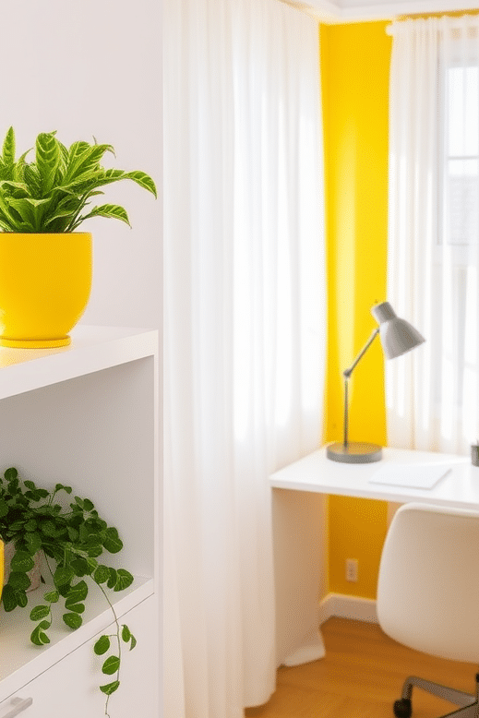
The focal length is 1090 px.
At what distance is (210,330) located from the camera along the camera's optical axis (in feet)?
10.1

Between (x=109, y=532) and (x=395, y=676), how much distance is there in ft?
8.00

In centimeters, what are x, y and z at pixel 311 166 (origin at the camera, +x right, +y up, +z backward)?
(26, 69, -388)

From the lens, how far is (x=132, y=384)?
5.16 feet

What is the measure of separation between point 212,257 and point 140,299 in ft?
3.51

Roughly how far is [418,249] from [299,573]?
4.05ft

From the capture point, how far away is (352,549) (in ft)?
14.1

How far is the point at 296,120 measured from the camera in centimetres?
367

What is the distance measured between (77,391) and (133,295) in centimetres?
44

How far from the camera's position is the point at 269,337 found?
3.52 metres

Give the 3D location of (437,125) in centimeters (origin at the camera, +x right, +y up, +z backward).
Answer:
(70, 83, -391)

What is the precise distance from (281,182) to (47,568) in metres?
2.21

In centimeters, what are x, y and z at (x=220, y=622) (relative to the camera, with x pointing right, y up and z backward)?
(-6, -76, -318)

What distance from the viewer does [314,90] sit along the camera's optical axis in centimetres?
385

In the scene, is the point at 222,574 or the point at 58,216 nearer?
the point at 58,216

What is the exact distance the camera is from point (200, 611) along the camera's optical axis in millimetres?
3054

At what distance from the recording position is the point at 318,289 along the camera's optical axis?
4.01 m

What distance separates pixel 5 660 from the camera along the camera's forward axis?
1.33 metres

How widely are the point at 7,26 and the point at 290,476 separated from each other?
215cm

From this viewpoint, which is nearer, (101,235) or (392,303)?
(101,235)

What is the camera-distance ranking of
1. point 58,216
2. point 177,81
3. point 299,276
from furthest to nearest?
point 299,276
point 177,81
point 58,216

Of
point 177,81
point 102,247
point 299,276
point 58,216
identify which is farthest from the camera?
point 299,276

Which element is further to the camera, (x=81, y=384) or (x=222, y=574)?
(x=222, y=574)
